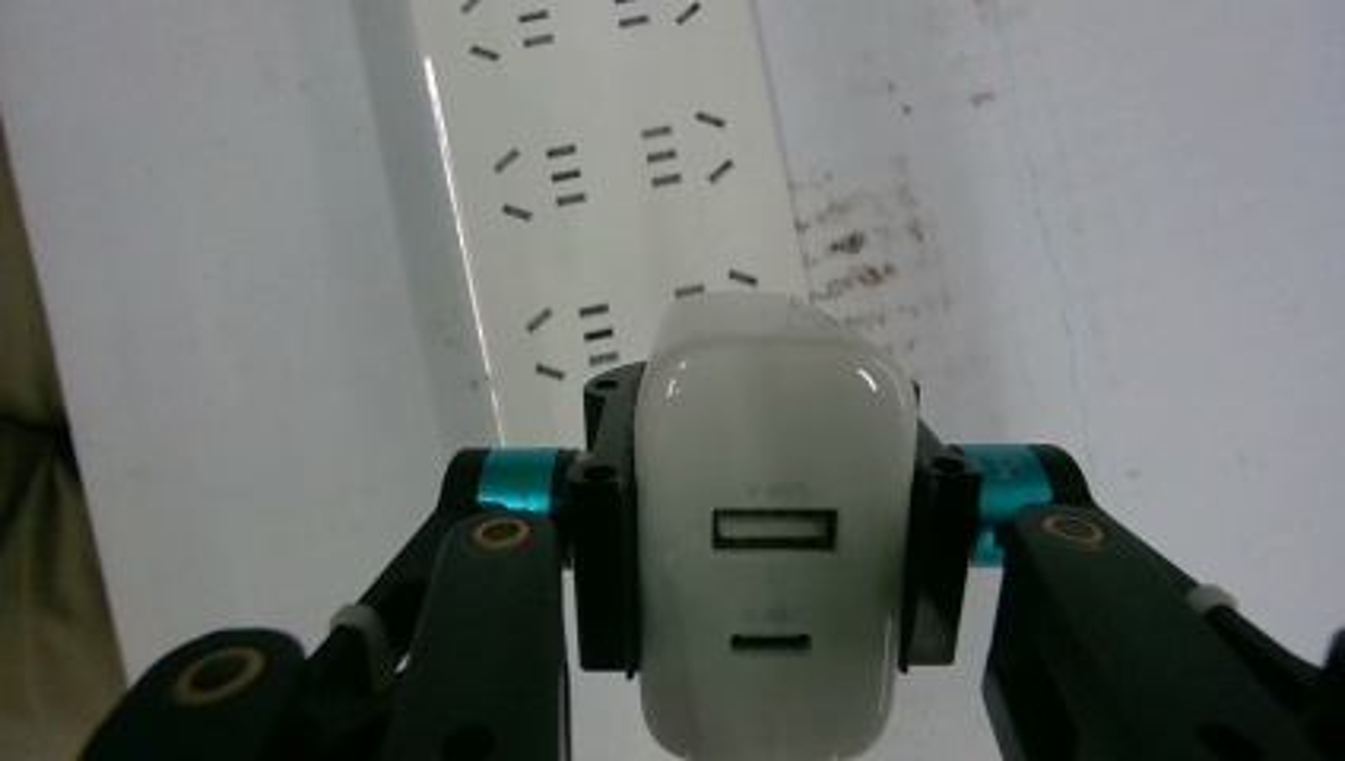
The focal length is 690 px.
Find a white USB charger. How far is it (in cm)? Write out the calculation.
Position in the image: (772, 537)
Edges: (639, 527), (905, 527)
Span in the image = 905 - 639 = 266 px
Actual span: about 3.0 cm
Distance from the camera = focal length * actual span / span in the image = 690 * 3.0 / 266 = 7.8 cm
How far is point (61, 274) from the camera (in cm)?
20.4
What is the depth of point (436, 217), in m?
0.205
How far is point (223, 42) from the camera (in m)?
0.204
